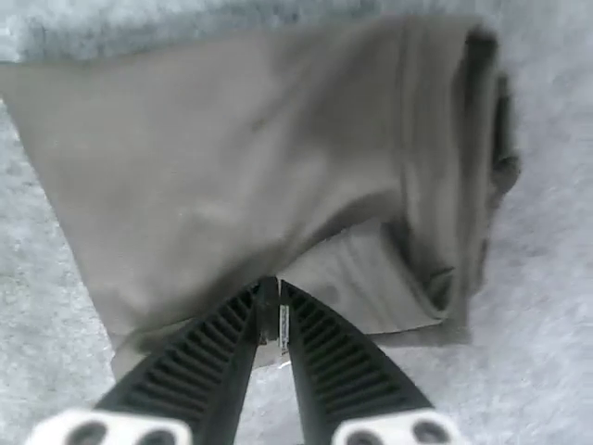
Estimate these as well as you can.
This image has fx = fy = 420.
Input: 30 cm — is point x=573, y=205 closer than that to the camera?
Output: yes
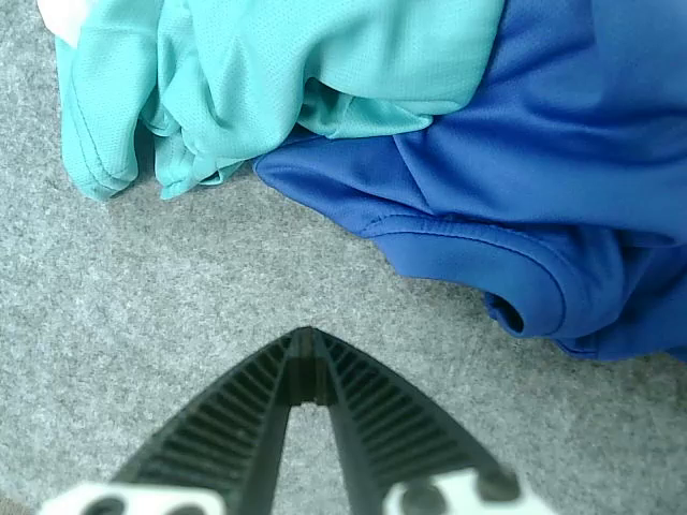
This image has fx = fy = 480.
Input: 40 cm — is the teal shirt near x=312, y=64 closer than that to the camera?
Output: yes
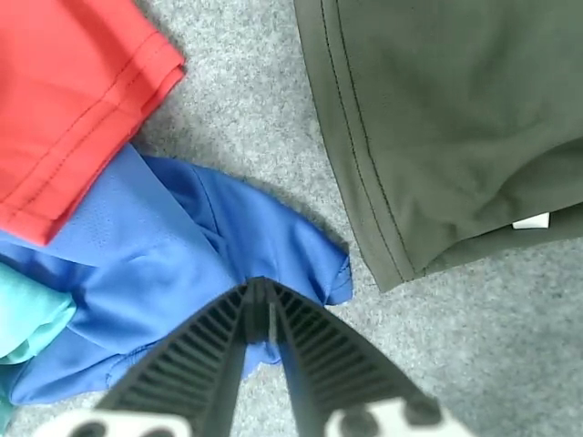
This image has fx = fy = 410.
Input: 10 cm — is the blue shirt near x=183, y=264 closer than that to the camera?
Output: no
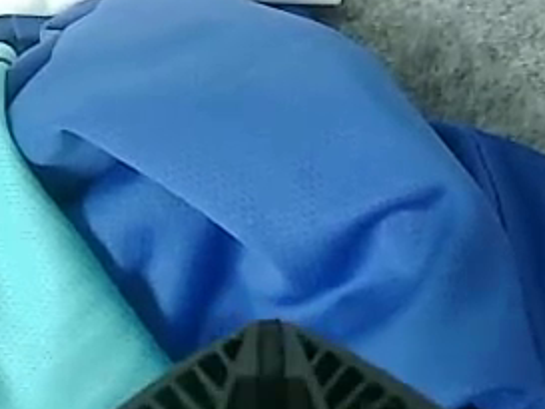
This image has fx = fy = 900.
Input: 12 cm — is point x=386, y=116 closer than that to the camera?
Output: no
